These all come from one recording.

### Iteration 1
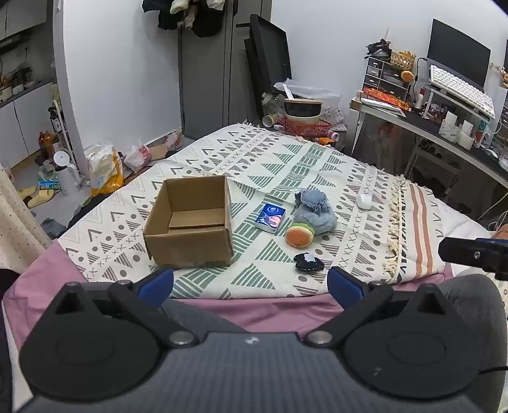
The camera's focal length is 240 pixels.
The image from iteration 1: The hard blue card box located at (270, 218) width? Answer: About 2.3 inches.
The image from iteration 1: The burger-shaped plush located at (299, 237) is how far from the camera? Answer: The depth is 19.6 inches.

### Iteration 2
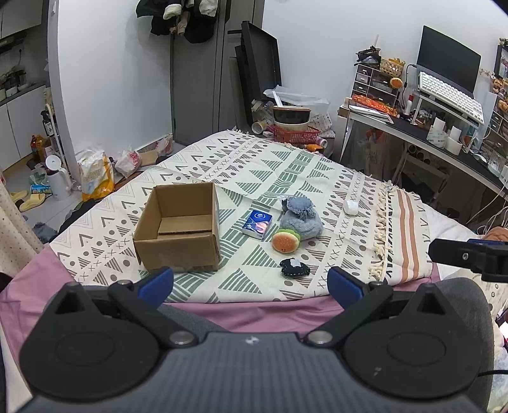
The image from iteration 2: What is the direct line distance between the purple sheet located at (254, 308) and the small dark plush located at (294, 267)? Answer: About 4.7 inches apart.
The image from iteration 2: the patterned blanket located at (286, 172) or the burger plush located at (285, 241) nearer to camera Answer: The nearer one is the burger plush.
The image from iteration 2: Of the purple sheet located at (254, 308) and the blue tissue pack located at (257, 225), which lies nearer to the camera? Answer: the purple sheet
